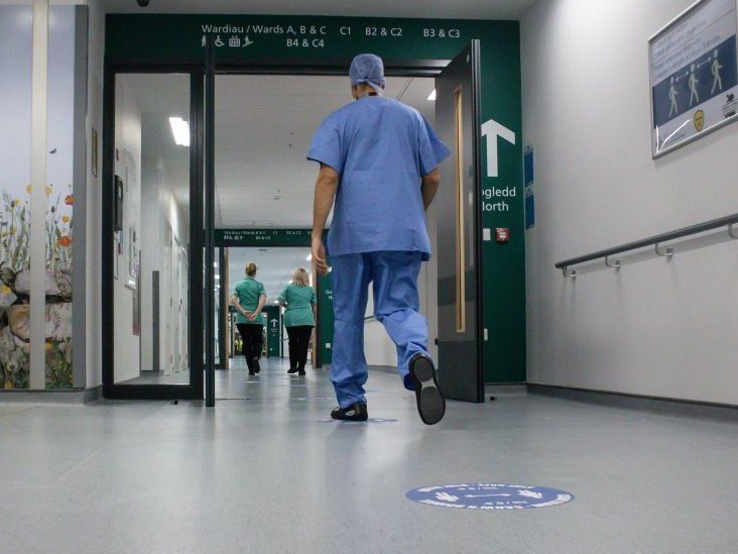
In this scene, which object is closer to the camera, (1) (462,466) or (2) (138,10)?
(1) (462,466)

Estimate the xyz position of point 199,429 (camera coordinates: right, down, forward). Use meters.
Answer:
(-0.63, 0.56, 3.14)

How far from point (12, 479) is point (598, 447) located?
158 centimetres

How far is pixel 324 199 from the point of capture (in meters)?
3.39

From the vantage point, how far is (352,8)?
5708 mm

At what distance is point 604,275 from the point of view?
4550 mm

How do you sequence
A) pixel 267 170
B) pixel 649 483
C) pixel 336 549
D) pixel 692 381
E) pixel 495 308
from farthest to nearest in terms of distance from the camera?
pixel 267 170
pixel 495 308
pixel 692 381
pixel 649 483
pixel 336 549

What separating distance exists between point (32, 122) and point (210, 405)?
6.46 feet

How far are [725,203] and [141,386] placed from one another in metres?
3.47

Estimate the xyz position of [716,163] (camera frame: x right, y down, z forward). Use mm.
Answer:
(1425, -463, 3403)

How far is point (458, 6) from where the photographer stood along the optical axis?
18.7ft

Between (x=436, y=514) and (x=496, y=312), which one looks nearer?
(x=436, y=514)

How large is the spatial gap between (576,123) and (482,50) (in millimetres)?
1269

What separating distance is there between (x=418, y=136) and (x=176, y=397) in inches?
97.5

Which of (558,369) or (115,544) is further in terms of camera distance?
(558,369)

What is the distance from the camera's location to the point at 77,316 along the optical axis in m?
4.88

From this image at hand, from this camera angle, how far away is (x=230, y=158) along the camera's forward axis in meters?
10.3

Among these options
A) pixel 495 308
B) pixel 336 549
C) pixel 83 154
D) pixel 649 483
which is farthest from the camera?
pixel 495 308

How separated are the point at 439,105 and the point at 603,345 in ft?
6.37

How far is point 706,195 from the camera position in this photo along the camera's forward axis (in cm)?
348

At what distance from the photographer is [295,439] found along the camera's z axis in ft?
8.98

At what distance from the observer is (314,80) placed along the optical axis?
7220 mm

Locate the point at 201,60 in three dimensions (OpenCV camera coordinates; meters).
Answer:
(-1.06, -1.36, 5.35)
